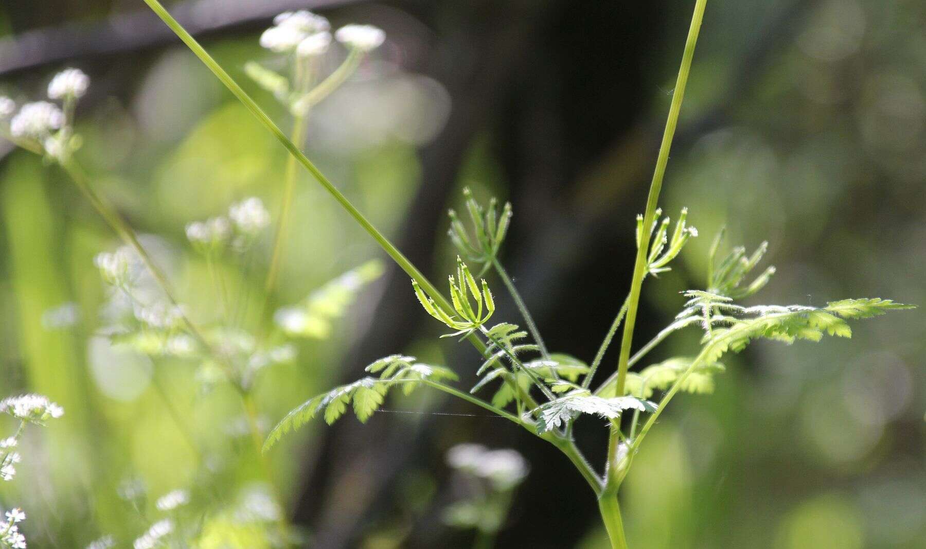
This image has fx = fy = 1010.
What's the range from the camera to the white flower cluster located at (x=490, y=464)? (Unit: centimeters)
34.0 centimeters

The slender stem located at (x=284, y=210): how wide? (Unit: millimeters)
2 millimeters

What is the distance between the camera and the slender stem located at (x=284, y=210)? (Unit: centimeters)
29.8 centimeters

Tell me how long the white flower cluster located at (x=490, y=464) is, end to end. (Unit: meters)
0.028 meters

